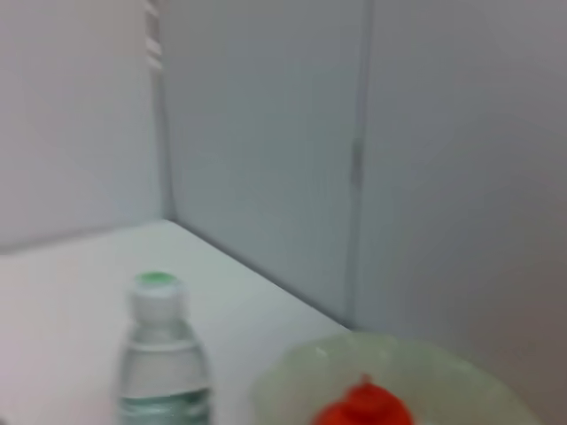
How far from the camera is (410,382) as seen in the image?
0.484 metres

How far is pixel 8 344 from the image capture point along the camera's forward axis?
1.804 ft

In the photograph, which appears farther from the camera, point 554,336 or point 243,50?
point 243,50

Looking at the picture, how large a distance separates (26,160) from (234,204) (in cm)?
28.1

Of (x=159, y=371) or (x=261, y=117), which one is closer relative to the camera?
(x=159, y=371)

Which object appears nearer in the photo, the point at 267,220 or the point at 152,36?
the point at 267,220

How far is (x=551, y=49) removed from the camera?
375 mm

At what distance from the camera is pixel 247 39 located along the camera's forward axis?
2.053 feet

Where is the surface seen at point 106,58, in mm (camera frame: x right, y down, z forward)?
(-252, -214, 748)

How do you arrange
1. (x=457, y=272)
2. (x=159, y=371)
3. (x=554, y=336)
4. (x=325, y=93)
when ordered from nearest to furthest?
(x=159, y=371), (x=554, y=336), (x=457, y=272), (x=325, y=93)

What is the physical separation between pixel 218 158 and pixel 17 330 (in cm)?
32.0

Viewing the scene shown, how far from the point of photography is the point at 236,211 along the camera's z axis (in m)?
0.733

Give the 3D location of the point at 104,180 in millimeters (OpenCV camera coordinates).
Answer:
(-276, -50, 803)

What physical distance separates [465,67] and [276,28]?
23.5cm

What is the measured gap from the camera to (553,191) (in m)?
0.396

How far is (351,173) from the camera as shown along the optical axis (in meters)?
0.549

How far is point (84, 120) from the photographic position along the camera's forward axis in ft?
2.479

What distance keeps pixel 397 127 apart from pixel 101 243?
48.5cm

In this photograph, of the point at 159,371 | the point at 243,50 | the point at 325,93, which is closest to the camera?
the point at 159,371

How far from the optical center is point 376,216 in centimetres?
53.6

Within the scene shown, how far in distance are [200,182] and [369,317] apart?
33.9 cm

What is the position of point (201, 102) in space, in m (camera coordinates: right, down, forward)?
(-0.120, -0.152, 0.732)

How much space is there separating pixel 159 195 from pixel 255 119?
29.3 cm
